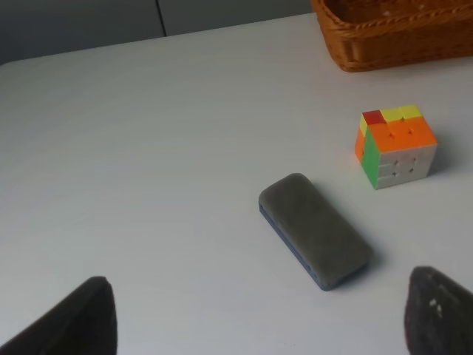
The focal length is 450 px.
> In the direction the fingers point, how far is the basket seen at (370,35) ahead of the jaws? Give it in inches.
16.0
> How far do I shift left or right to line up with the basket? Give it in inches.
right 5.5
